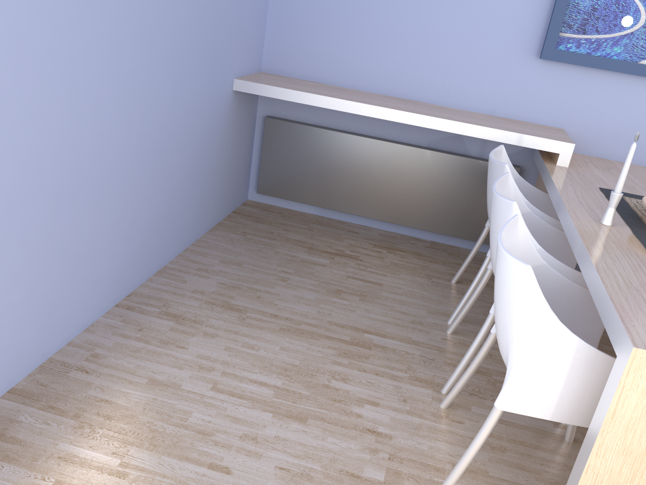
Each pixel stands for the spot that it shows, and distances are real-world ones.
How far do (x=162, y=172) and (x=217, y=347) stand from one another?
0.85m

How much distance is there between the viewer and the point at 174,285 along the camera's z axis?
277 cm

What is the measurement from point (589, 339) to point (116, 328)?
175 centimetres

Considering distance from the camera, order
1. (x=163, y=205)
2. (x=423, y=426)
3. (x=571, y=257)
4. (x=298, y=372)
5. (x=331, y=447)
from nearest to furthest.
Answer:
(x=331, y=447) < (x=423, y=426) < (x=298, y=372) < (x=571, y=257) < (x=163, y=205)

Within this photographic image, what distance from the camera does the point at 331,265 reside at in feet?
10.6

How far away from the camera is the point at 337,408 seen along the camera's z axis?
83.7 inches

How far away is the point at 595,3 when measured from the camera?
122 inches

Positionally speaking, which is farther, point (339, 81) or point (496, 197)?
point (339, 81)

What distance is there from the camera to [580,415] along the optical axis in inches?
63.1

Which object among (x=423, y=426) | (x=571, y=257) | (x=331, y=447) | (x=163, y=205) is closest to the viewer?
(x=331, y=447)

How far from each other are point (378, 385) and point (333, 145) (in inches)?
70.9

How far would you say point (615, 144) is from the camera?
11.0 ft

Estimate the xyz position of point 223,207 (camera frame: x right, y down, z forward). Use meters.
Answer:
(-0.59, -0.21, 3.59)

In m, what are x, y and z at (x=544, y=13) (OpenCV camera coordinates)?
(1.20, -1.24, 3.22)

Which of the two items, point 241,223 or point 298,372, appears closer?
point 298,372

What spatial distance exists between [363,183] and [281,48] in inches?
37.7

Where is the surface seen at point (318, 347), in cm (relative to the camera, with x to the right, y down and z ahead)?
(-2, 43, 247)

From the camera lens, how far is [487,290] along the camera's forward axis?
3238 mm

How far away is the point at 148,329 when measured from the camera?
241cm

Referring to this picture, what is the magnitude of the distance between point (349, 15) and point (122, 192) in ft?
5.98

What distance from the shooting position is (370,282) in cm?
311

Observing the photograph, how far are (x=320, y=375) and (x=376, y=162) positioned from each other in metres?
1.71

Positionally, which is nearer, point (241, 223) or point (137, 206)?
point (137, 206)
